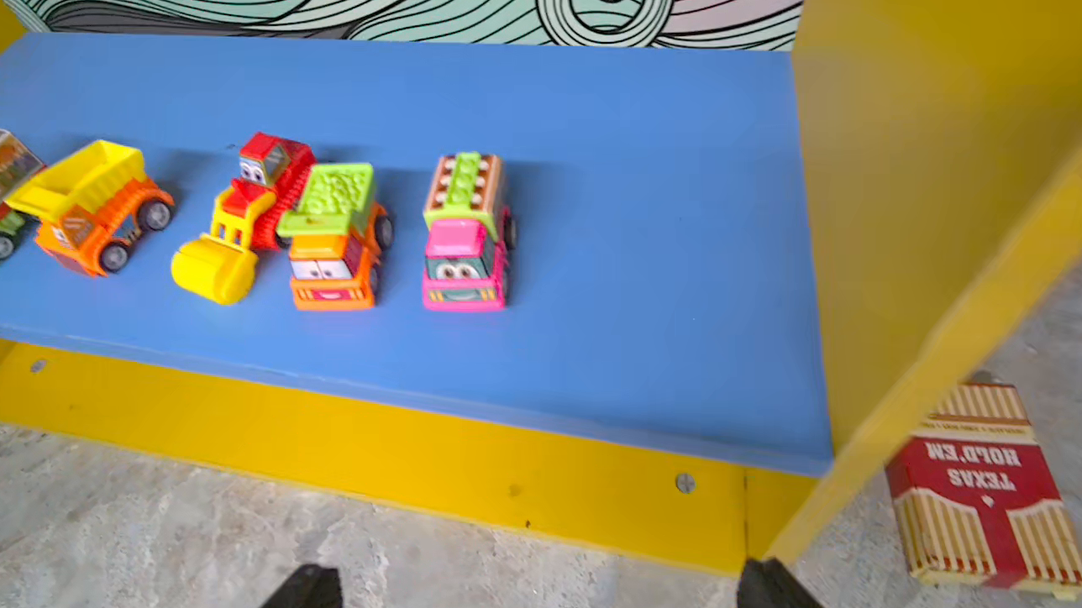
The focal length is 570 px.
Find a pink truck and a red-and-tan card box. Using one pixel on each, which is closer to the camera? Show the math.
Pink truck: pixel (464, 243), depth ≈ 19.4 cm
Red-and-tan card box: pixel (981, 485), depth ≈ 27.2 cm
Compare the depths: 19.4 < 27.2
Closer: pink truck
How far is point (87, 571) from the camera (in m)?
0.31
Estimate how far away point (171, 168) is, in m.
0.27
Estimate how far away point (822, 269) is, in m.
0.20
